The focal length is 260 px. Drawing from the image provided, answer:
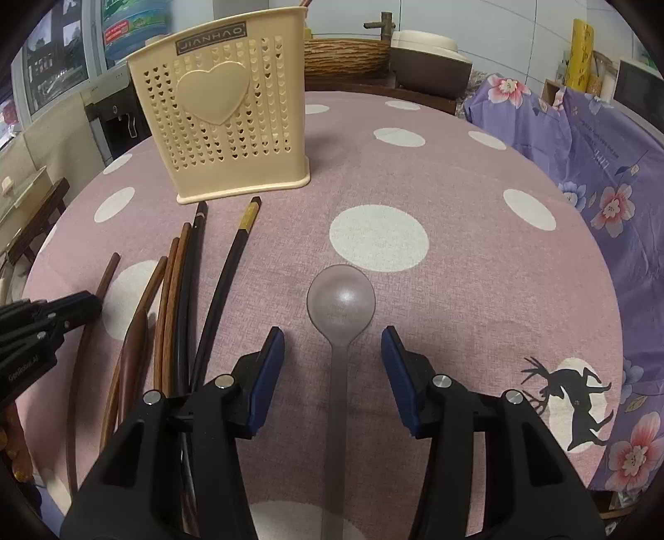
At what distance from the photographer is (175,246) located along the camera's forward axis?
6.57 inches

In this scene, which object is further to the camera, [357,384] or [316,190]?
[316,190]

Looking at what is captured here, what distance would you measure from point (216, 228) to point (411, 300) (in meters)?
0.154

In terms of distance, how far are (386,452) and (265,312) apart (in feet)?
0.321

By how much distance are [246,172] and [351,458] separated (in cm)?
21.8

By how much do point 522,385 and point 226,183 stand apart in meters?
0.269

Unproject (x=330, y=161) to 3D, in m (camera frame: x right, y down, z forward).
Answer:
(-0.002, -0.111, 0.250)

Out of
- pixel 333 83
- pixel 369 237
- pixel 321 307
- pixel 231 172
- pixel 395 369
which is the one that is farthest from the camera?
pixel 333 83

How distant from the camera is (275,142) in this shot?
0.609 ft

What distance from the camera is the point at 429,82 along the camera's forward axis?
20.00 inches

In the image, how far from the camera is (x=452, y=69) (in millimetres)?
454

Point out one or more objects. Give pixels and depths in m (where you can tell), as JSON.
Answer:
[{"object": "cream perforated utensil basket", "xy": [224, 121], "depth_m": 0.159}, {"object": "purple floral cloth", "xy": [602, 187]}, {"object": "translucent grey spoon", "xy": [341, 303], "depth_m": 0.135}]

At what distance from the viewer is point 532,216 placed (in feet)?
0.663

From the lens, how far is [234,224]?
18.9cm

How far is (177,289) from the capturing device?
0.142m

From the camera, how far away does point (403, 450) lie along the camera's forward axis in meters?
0.092

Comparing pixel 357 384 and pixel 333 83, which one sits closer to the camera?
pixel 357 384

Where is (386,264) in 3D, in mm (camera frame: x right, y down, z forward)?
(34, -2, 162)
